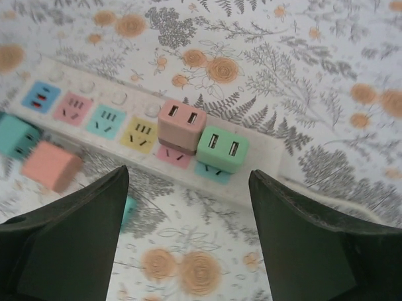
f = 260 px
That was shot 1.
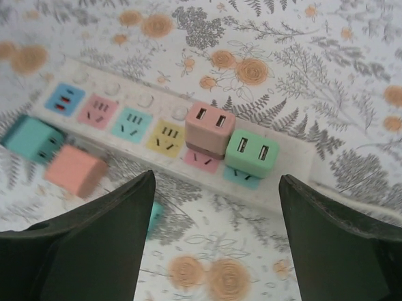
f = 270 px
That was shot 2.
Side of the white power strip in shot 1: right.
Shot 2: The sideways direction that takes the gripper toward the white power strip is right.
